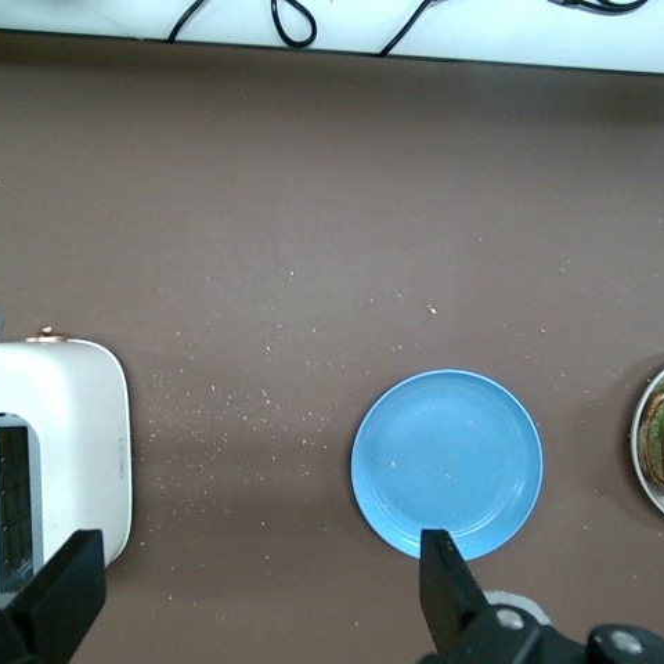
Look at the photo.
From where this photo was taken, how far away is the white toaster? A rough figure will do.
About 41 cm from the camera.

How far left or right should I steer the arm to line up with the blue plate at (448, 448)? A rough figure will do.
Something like 17 cm to the right.

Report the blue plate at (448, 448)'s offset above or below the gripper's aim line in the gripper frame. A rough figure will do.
The gripper should go 9 cm down.

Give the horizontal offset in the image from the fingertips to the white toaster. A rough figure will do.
Around 21 cm to the left.

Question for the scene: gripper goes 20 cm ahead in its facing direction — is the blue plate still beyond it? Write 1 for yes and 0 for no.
1

